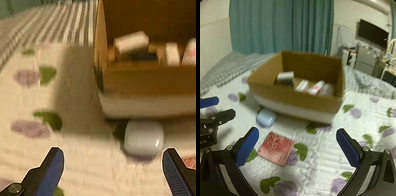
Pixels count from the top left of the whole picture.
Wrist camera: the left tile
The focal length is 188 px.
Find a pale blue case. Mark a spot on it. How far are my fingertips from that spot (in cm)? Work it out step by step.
Where the fingertips would meet: pixel (111, 152), depth ≈ 13.1 cm
Pale blue case: pixel (144, 138), depth ≈ 22.0 cm
Ahead = object depth - fingertip depth = 22.0 - 13.1 = 8.9 cm
Right of the fingertips ≈ 3.8 cm
Down from the fingertips ≈ 0.8 cm
Total distance = √(ahead² + right² + down²) = √(8.9² + 3.8² + 0.8²) = 9.7 cm
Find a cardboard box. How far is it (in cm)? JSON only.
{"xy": [183, 77], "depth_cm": 17.4}
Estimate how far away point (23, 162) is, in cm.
16.5
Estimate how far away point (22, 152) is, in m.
0.174
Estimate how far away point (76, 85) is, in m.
0.278
